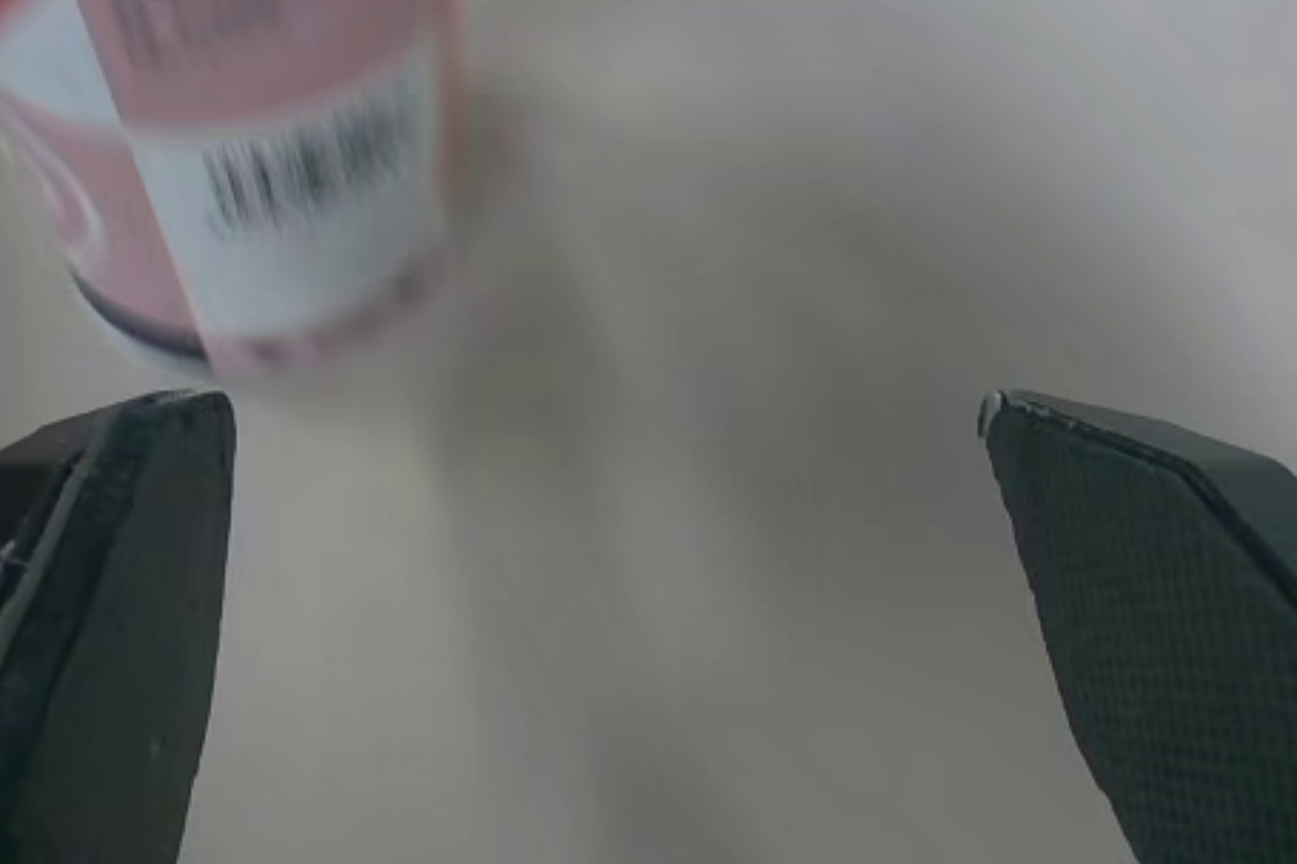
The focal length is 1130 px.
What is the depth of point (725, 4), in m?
0.194
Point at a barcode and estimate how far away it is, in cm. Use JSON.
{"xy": [275, 181], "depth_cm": 12.2}
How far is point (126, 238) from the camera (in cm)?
12.9
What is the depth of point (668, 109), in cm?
18.1
